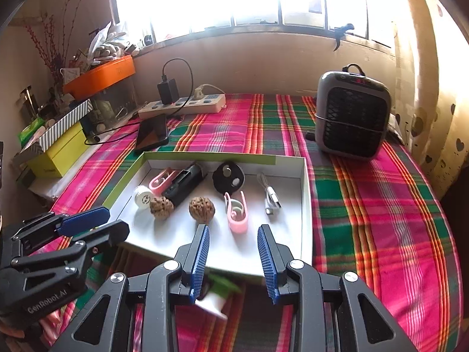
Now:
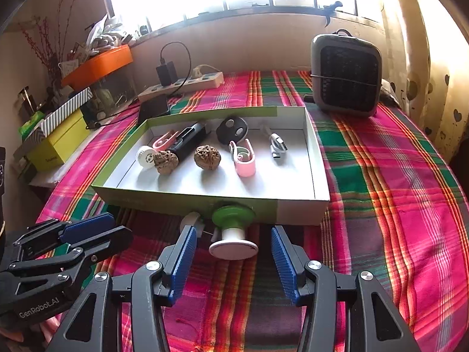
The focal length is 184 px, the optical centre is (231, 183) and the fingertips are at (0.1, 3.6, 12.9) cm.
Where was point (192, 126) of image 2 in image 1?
[188, 169]
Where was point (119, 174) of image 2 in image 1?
[117, 210]
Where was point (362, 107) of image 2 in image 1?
[364, 153]
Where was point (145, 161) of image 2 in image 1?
[141, 202]
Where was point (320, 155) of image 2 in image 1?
[312, 215]
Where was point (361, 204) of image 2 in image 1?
[345, 267]
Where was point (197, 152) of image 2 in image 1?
[192, 204]
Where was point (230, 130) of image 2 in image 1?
[227, 179]
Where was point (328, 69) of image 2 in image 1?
[334, 111]
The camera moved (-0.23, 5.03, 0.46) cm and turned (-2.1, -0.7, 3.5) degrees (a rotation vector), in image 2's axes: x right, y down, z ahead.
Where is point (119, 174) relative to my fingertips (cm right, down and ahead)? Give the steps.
In image 1: (117, 210)
Lens distortion: too large to triangulate
Depth ≈ 21.0 cm
Right of the camera ≈ -14.7 cm
Down from the camera ≈ -1.1 cm
From the fingertips = (right, down, depth) − fingertips = (-14.7, -1.1, 21.0) − (0.1, 3.6, 12.9) = (-14.8, -4.7, 8.1) cm
If I closed now, would that point be between the fingertips? no
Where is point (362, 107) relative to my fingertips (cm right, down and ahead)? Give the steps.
In image 1: (364, 153)
Lens distortion: too large to triangulate
Depth ≈ 21.1 cm
Right of the camera ≈ 19.9 cm
Down from the camera ≈ -11.6 cm
From the fingertips = (right, down, depth) − fingertips = (19.9, -11.6, 21.1) − (0.1, 3.6, 12.9) = (19.8, -15.2, 8.2) cm
If I closed now, would that point be between the fingertips? no
